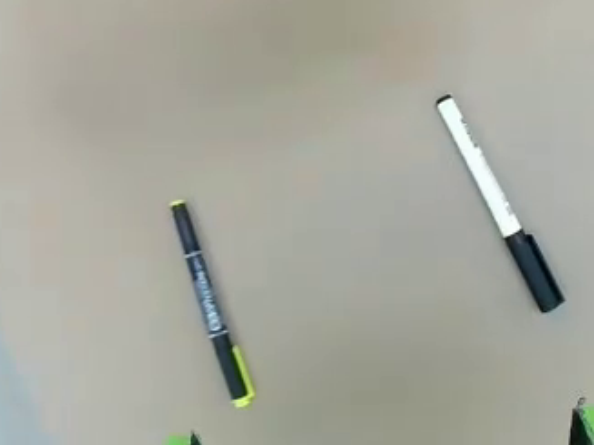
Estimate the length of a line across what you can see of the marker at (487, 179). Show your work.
Physical size ~ 13.6 cm
Edge pixels: (445, 97), (553, 307)
Size in pixels = sqrt((553 - 445)**2 + (307 - 97)**2) = 236 px
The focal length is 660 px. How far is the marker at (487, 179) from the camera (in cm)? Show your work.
Depth = focal length * physical size / size in pixels = 660 * 13.6 / 236 = 38.0 cm
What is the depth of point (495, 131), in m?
0.373
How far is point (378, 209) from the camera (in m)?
0.386
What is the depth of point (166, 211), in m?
0.406
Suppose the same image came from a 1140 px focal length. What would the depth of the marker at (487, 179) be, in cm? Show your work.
Depth = focal length * physical size / size in pixels = 1140 * 13.6 / 236 = 65.7 cm
